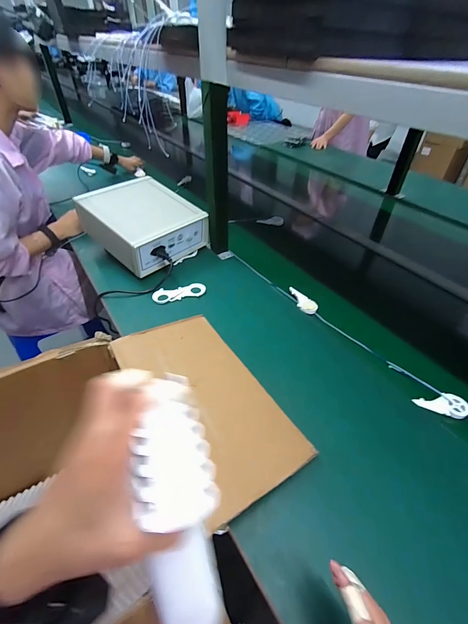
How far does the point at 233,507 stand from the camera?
14.38 inches

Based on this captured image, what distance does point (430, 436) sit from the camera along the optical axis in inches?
19.87

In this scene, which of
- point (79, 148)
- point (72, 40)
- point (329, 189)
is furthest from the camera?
point (329, 189)

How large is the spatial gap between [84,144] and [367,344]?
1.232m

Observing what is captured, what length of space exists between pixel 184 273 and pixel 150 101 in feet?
7.349

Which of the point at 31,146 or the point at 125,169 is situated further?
the point at 125,169

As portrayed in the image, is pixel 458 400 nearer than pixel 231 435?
No

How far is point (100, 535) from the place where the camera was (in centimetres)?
17.1

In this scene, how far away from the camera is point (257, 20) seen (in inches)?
20.00

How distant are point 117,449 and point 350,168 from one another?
6.605 ft

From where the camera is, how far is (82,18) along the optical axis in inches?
58.18

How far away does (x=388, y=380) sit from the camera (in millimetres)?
558

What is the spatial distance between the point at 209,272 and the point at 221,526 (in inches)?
23.08

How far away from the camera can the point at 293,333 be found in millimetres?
668

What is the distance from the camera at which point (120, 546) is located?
0.559 ft

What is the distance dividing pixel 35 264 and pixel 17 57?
1.615 ft

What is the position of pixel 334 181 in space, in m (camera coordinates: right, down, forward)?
(0.647, -0.827, 1.864)

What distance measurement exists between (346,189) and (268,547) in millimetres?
1976

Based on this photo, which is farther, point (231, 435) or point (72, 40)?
point (72, 40)

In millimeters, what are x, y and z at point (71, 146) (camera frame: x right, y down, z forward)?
(-599, -608, 1120)

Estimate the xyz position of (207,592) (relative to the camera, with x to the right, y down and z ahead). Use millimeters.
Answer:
(-23, 247, 242)

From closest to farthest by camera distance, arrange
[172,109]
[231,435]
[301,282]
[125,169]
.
[231,435] < [301,282] < [125,169] < [172,109]

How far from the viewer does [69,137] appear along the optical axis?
3.650 ft
